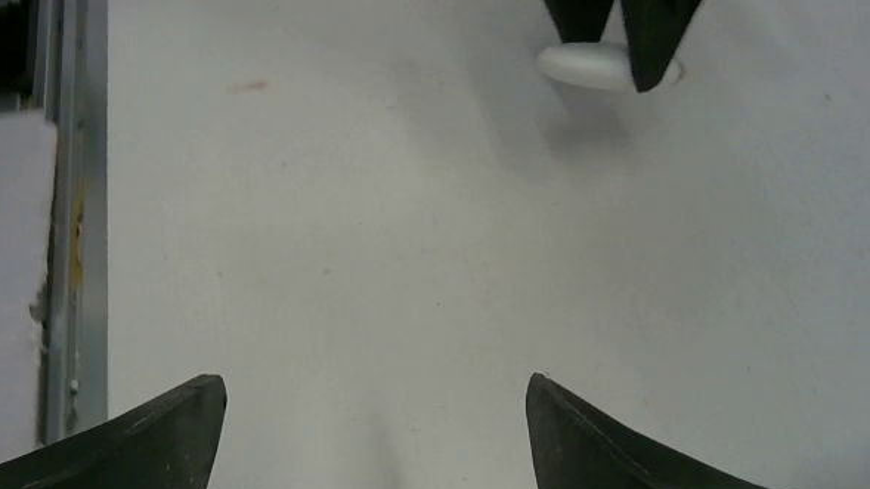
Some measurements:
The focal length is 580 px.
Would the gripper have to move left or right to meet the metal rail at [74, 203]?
left
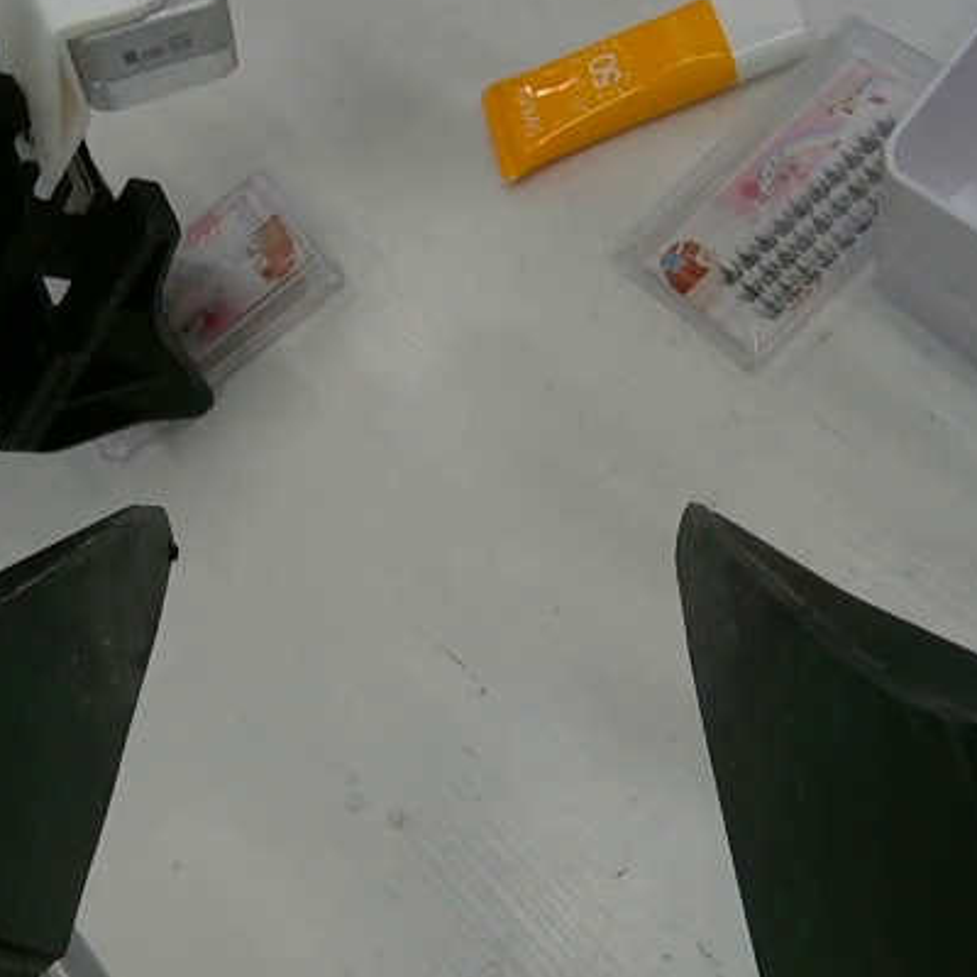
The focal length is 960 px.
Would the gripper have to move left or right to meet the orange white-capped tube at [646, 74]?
right
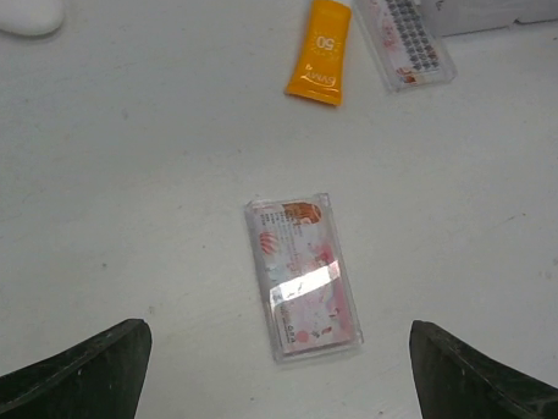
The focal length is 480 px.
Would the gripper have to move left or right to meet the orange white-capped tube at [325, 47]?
right
